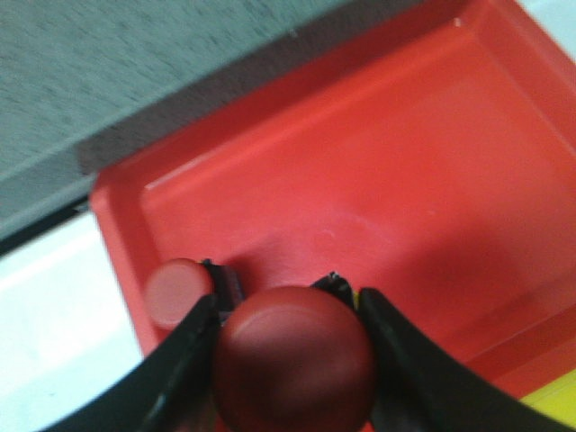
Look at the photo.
What depth would a depth sensor at the camera report for the red button @ (294, 364)? Report lengths in mm.
88 mm

Do you think point (36, 156) or point (400, 132) is closer to the camera?
Point (36, 156)

How far away from the viewer does point (392, 349) sit? Report lengths in mm.
84 mm

At what distance from the camera does point (184, 191) appear? Report lengths in mm.
344 mm

